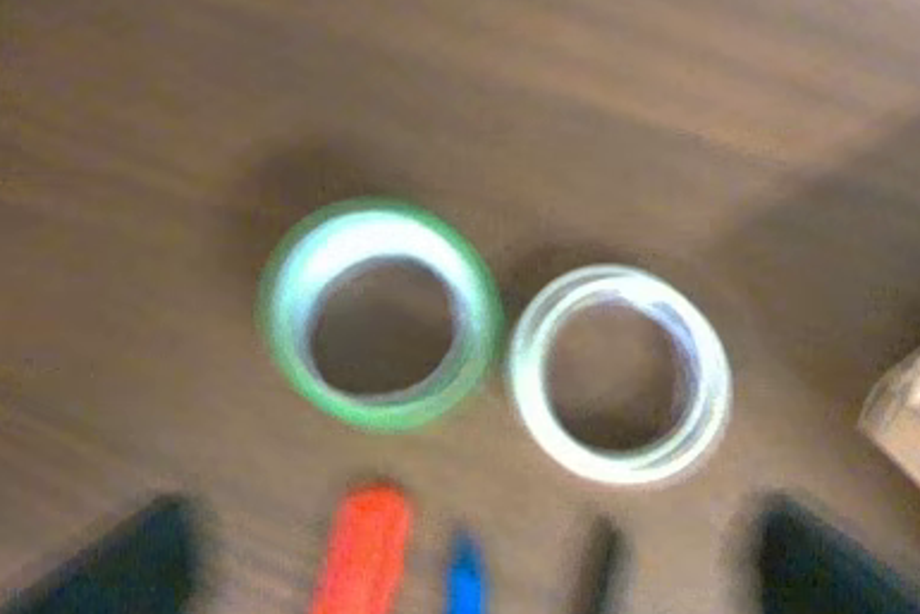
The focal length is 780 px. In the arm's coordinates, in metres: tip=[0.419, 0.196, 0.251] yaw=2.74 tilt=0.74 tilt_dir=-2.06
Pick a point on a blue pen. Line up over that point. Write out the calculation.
Blue pen: pixel (467, 572)
Going straight down, the gripper lands at: (428, 494)
Gap right in the image ≈ 0.018 m
Gap up in the image ≈ -0.032 m
Image right, in the arm's axes = (cos(yaw), sin(yaw)) = (cos(2.74), sin(2.74)) = (-0.920, 0.391)
Image up, in the arm's axes = (-sin(yaw), cos(yaw)) = (-0.391, -0.920)
Move = gap right × image right + gap up × image up = 0.018 × (-0.920, 0.391) + (-0.032) × (-0.391, -0.920) = (-0.004, 0.036) m
Target = tip + move = (0.419, 0.196) + (-0.004, 0.036) = (0.415, 0.232) m
Length of the move = √((-0.004)² + 0.036²) = 0.036 m
Already lined up (within 0.02 m)? 0.036 ≥ 0.02, so no
